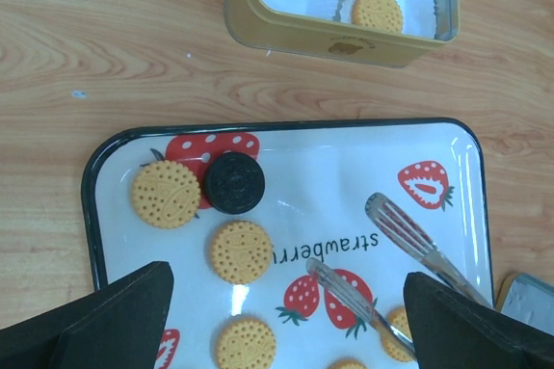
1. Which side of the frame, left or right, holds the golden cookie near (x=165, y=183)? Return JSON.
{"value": "left"}
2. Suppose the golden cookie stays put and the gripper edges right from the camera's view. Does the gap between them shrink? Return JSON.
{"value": "no"}
